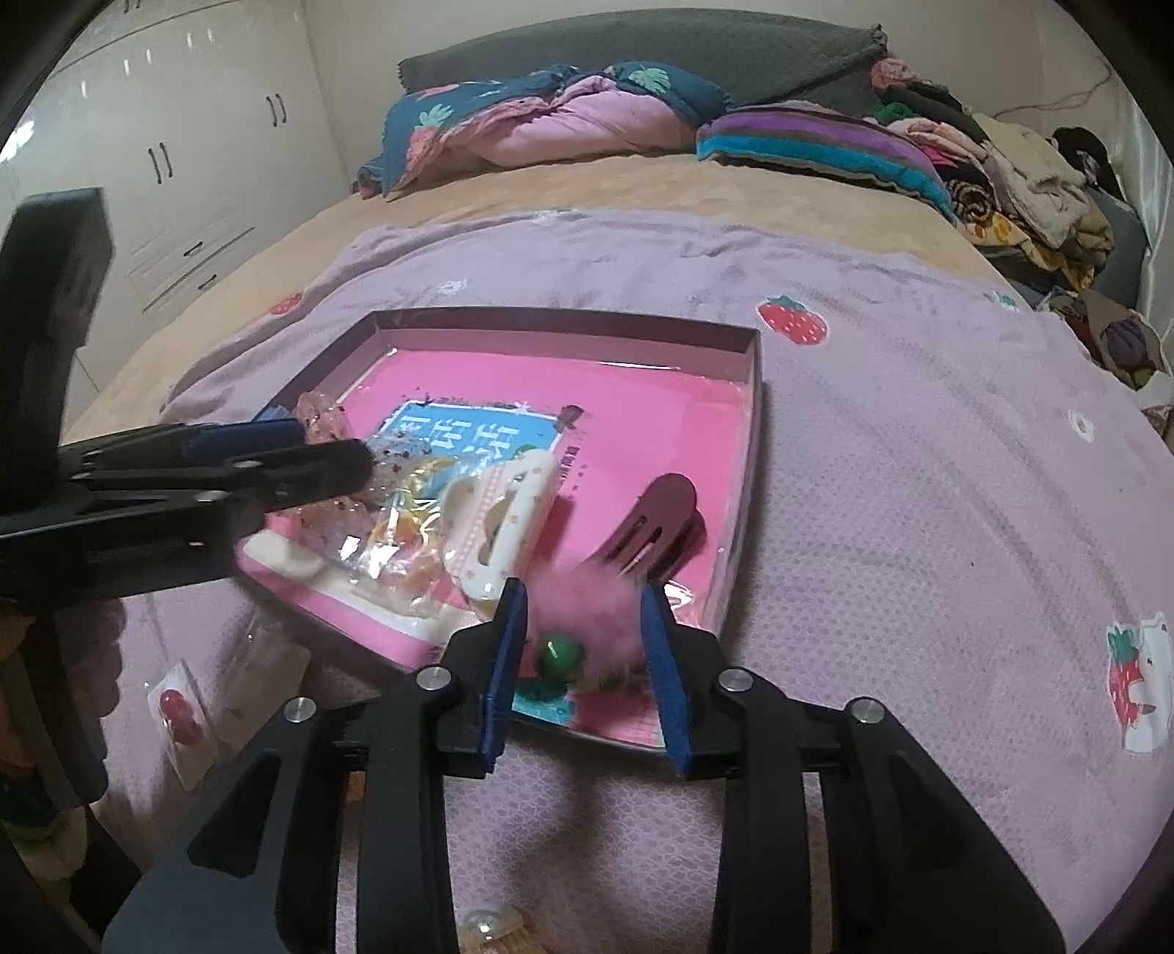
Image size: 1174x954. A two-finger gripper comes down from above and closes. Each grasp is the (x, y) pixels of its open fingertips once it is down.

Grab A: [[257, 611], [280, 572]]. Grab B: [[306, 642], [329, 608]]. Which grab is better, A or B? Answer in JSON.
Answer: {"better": "B", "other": "off_balance"}

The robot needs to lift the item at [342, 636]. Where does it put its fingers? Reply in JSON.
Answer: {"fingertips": [[310, 651], [336, 605]]}

